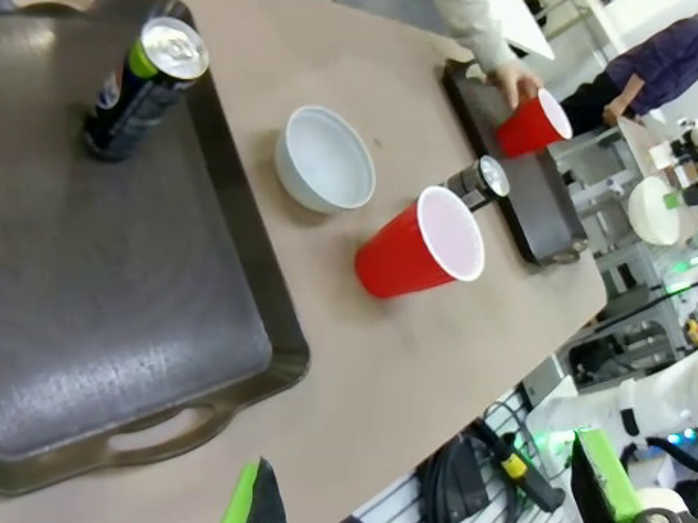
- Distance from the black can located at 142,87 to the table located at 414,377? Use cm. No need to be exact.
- That's roughly 39 cm.
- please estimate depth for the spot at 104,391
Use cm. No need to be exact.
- The camera is 34 cm from the spot at 104,391.
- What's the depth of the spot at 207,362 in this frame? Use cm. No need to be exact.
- Roughly 41 cm from the viewpoint.
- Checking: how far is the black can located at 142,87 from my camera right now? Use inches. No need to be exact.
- About 13 in from the camera.
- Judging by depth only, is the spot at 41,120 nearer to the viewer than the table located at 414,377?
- yep
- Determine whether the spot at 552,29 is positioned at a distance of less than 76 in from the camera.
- nope
